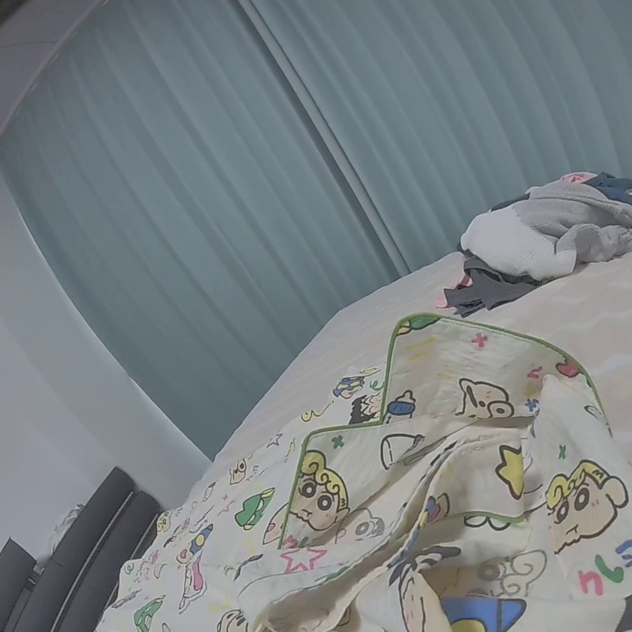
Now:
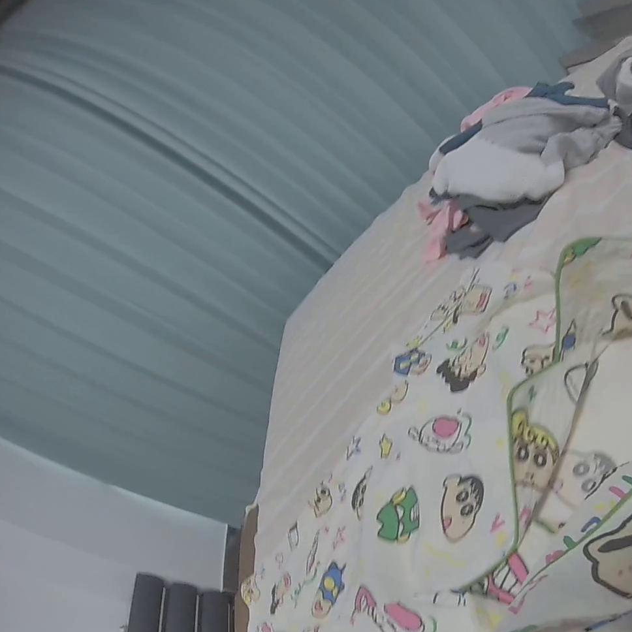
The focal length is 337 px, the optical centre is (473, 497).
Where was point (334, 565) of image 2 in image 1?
[210, 526]
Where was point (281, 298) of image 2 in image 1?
[346, 290]
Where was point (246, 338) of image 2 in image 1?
[301, 310]
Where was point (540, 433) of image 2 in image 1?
[334, 480]
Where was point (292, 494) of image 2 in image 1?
[233, 458]
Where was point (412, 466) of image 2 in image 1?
[286, 472]
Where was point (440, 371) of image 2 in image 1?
[354, 403]
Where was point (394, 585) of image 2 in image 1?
[216, 556]
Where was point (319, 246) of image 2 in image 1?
[396, 258]
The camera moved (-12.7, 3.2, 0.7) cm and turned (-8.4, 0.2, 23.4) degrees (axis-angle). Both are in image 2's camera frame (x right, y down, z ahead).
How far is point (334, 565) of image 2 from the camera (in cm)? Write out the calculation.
Same point in image 1: (210, 526)
Lens distortion: too large to triangulate
Depth ≈ 31.3 cm
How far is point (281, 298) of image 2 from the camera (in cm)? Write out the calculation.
Same point in image 1: (346, 290)
Lens distortion: too large to triangulate
Depth ≈ 116.1 cm
